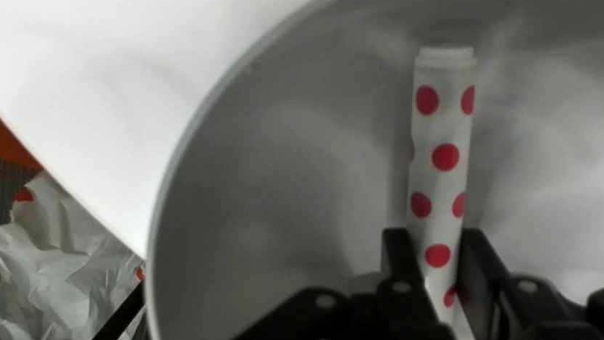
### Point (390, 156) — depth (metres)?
0.167 metres

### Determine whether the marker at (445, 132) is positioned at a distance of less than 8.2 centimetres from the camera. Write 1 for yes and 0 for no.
0

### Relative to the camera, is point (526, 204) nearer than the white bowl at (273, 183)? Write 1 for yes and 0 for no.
0

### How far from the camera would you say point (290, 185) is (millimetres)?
152 millimetres

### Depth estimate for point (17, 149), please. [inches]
41.3 inches

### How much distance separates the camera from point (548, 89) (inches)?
6.3 inches

